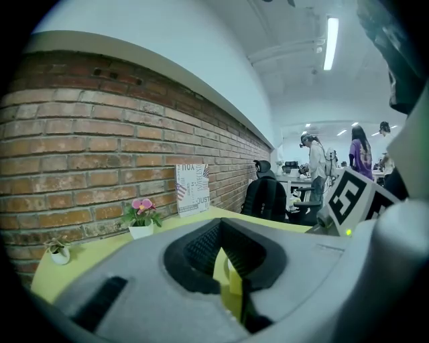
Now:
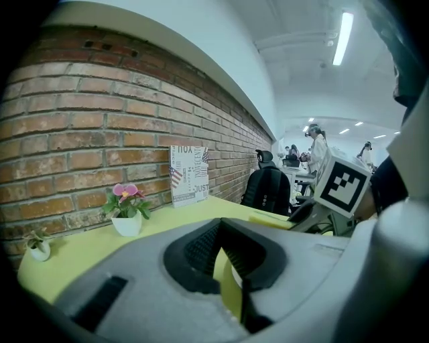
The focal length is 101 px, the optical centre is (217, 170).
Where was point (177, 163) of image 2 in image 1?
[182, 179]
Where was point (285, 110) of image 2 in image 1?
[282, 119]
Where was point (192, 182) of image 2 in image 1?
[195, 195]
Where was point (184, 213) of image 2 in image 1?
[188, 222]
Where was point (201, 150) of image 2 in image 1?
[202, 167]
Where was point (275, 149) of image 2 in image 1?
[274, 156]
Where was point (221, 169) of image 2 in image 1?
[221, 181]
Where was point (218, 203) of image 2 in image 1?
[219, 211]
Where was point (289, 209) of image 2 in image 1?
[286, 215]
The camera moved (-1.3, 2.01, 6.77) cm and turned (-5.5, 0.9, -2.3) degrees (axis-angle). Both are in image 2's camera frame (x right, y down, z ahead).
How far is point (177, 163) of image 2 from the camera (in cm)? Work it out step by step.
Same point in image 1: (182, 179)
Lens distortion: small
With the camera's turn undone = (182, 179) rotated by (5.5, -0.9, 2.3) degrees = (180, 168)
Parallax in y = 168 − 163 = 5 px, too small to triangulate
Depth ≈ 37.8 cm
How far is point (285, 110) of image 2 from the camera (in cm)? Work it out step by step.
Same point in image 1: (282, 119)
Lens distortion: too large to triangulate
Depth ≈ 218.9 cm
